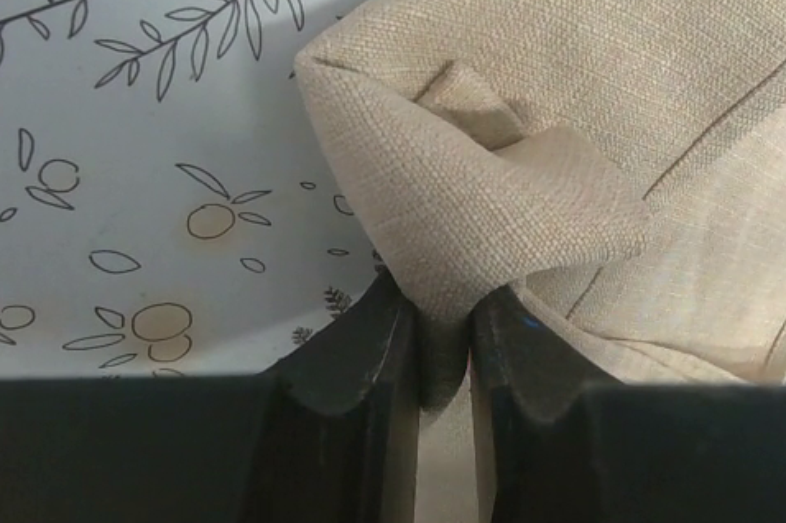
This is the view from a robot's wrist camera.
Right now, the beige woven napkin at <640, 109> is 5.7 centimeters from the gripper tips.
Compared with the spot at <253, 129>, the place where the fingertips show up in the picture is lower.
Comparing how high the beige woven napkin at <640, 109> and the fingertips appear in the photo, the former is higher.
